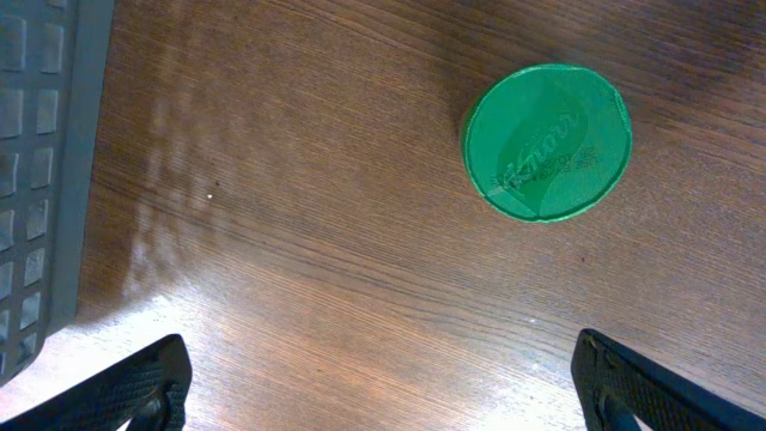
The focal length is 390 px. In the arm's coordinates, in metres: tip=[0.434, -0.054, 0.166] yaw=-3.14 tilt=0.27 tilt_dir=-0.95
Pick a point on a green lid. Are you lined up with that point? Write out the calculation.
Green lid: pixel (546, 139)
Where the gripper would land: (423, 207)
Offset right in the image ≈ 0.054 m
Offset up in the image ≈ 0.049 m
Image right, in the arm's axes = (cos(yaw), sin(yaw)) = (cos(-3.14), sin(-3.14)) = (-1.000, -0.002)
Image up, in the arm's axes = (-sin(yaw), cos(yaw)) = (0.002, -1.000)
Move = offset right * image right + offset up * image up = 0.054 * (-1.000, -0.002) + 0.049 * (0.002, -1.000) = (-0.054, -0.049) m
New position = tip + move = (0.434, -0.054) + (-0.054, -0.049) = (0.380, -0.103) m
Length of the move = sqrt((-0.054)^2 + (-0.049)^2) = 0.073 m
Lined up (within 0.02 m)? 0.073 >= 0.02, so no
